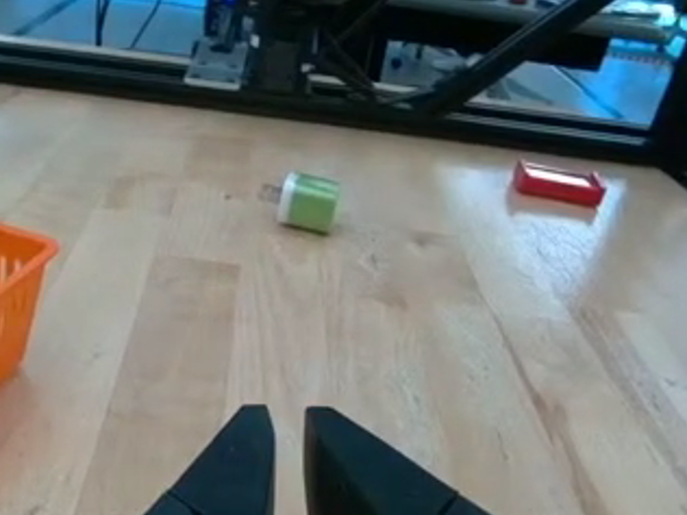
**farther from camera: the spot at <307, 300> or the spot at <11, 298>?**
the spot at <307, 300>

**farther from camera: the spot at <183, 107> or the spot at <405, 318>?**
the spot at <183, 107>

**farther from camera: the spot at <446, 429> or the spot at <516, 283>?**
the spot at <516, 283>

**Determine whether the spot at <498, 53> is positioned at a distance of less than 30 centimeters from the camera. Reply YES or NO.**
NO

